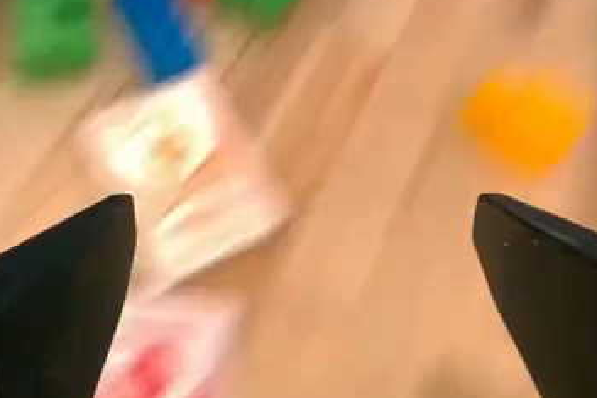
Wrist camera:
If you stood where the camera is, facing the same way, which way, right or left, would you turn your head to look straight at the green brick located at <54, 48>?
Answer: left
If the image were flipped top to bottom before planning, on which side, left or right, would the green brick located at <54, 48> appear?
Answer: left
